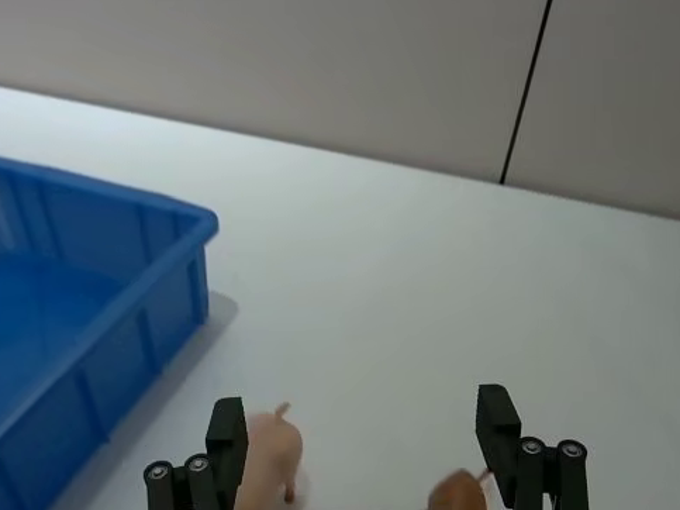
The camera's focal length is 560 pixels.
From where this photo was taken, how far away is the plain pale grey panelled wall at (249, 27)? 52 centimetres
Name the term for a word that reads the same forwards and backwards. A palindrome
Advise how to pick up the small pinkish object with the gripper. Close the fingers gently around the middle of its body and lift it straight up.
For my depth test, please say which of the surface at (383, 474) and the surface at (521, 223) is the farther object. the surface at (521, 223)
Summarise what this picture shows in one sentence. A black two-fingered gripper is over a white surface with a blue plastic bin on the left and two small objects, one pinkish and one brown, near its fingers.
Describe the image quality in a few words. Soft, slightly blurry and low-resolution
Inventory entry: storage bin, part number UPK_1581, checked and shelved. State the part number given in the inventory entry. The part number is UPK_1581.
